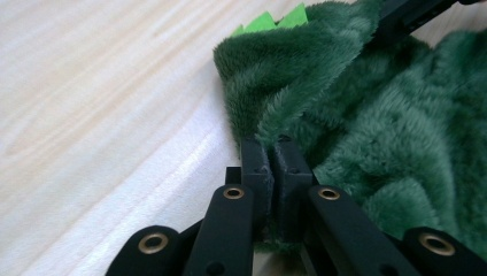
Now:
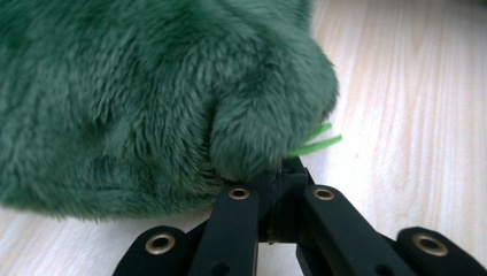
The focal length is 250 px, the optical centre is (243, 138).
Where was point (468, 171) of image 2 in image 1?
out of view
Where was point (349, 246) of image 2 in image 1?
on the gripper
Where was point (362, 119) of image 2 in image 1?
out of view
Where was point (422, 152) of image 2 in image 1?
out of view
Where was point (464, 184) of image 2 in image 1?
out of view
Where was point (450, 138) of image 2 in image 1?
out of view
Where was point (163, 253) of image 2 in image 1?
on the gripper
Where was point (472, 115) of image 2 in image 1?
out of view
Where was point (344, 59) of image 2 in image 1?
out of view
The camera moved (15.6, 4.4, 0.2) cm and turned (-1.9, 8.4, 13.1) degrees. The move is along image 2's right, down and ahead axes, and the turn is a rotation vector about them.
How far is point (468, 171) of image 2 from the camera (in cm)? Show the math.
In image 1: out of view, so can't triangulate
Depth by eye ≈ 13.6 cm
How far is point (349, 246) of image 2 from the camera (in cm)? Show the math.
In image 1: it moves with the camera, so can't triangulate
Depth by eye ≈ 5.2 cm
